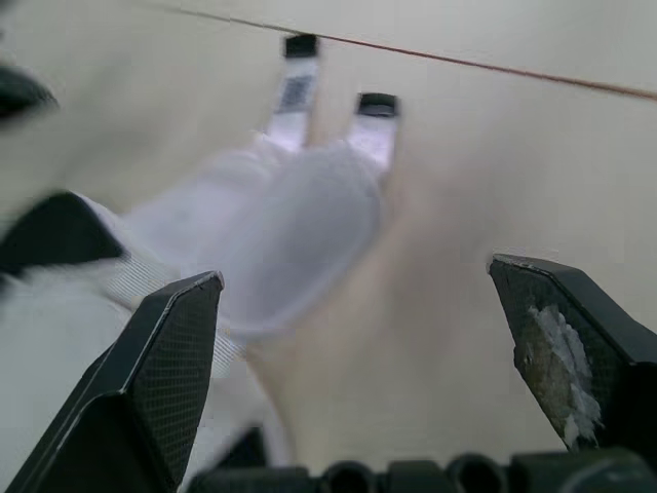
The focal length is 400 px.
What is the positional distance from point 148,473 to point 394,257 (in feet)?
0.45

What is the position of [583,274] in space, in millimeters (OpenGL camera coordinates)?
(48, -5, -75)

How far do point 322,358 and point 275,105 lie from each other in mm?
180

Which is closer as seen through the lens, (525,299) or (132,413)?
(132,413)

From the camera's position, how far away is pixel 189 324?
80 millimetres

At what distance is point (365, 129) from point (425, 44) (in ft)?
0.24

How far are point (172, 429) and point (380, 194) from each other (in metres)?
0.15

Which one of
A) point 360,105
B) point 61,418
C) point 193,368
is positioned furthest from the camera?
point 360,105

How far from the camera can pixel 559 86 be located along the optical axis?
20.0 centimetres

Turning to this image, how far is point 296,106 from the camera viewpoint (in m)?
0.26

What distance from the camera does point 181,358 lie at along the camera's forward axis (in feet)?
0.24

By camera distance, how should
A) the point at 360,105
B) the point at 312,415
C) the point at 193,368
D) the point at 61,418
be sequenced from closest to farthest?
the point at 61,418 → the point at 193,368 → the point at 312,415 → the point at 360,105

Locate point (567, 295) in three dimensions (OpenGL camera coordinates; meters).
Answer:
(0.042, -0.008, -0.069)

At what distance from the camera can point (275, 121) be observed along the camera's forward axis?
26.2cm

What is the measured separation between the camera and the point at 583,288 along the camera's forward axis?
7.1cm

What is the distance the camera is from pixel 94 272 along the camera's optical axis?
206 mm

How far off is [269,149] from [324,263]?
3.79 inches

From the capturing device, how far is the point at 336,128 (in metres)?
0.23

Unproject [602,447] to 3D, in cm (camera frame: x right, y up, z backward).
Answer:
(4.3, -3.1, -6.2)

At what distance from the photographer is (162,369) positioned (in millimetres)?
67

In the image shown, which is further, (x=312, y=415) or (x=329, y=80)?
(x=329, y=80)

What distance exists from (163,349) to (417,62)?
0.23 meters

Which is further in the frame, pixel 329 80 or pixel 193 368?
pixel 329 80
